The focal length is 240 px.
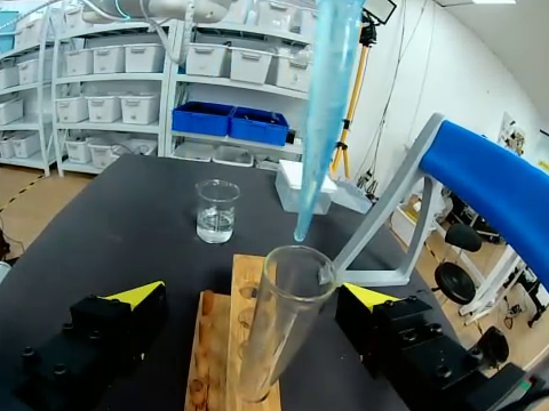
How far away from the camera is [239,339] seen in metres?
0.157

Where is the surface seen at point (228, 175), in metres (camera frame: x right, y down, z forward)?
(-0.115, -0.076, 0.593)

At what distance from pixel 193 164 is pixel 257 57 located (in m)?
1.137

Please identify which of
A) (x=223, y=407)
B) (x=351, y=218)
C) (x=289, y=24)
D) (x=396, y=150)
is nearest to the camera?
(x=223, y=407)

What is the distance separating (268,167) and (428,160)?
177.2 cm

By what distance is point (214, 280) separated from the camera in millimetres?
306

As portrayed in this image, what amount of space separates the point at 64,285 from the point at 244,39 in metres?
2.093

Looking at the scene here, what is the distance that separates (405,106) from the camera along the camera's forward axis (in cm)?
222.3

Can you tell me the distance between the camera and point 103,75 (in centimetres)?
130.1

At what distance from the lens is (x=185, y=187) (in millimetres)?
498

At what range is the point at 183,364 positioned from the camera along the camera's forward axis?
7.61 inches

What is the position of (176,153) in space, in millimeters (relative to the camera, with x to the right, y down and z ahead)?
(-798, -429, 1835)

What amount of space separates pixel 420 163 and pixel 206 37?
2072 mm

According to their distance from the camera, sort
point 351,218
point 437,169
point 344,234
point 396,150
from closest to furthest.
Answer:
point 437,169 < point 344,234 < point 351,218 < point 396,150

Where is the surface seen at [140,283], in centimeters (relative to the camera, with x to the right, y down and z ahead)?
(-17.0, 10.2, 26.3)

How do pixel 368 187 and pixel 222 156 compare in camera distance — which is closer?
pixel 222 156

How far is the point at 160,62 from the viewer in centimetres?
147.4

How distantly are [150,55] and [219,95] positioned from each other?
0.785 m

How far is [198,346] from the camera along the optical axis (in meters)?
0.201

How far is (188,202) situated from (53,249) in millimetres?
273

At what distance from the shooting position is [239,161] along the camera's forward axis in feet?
6.687

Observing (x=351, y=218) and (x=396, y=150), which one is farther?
(x=396, y=150)

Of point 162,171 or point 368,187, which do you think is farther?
point 368,187
